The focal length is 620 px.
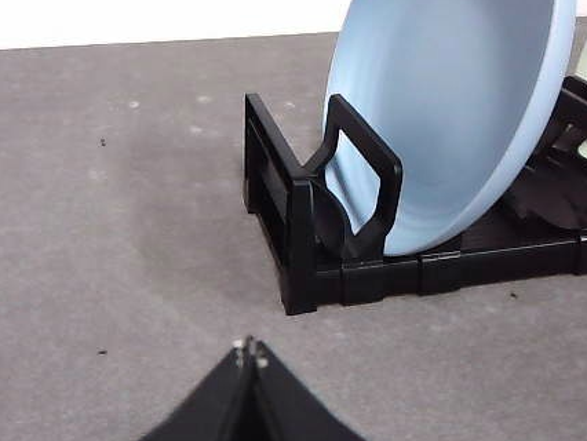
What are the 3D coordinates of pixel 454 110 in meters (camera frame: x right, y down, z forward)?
(0.083, -0.057, 0.336)

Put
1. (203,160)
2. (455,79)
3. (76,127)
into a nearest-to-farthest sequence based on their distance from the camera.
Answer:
(455,79) → (203,160) → (76,127)

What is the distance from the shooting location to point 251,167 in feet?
1.32

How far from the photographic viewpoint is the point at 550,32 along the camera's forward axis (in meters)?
0.25

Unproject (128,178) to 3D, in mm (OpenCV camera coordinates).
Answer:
(-119, -30, 446)

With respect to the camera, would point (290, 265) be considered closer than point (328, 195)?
Yes

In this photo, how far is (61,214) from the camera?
1.309ft

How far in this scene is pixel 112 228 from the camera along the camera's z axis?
1.275 ft

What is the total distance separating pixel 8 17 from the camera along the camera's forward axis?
683mm

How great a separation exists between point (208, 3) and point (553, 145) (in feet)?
1.47

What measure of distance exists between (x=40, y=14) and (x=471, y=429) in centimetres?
63.9

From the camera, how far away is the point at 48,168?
0.45 metres

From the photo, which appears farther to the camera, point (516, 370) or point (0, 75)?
point (0, 75)

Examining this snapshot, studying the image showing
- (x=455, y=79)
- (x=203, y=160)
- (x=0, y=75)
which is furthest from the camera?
(x=0, y=75)

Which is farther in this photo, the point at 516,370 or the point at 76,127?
the point at 76,127

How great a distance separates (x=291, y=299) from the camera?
32.2 cm

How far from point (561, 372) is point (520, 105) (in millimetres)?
124

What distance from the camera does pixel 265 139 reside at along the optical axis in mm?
346

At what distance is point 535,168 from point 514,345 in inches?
6.29

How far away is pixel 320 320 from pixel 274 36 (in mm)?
513

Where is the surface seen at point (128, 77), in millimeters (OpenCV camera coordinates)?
(-165, -143, 621)

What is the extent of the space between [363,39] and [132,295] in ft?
0.72

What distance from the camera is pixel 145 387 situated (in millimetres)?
277
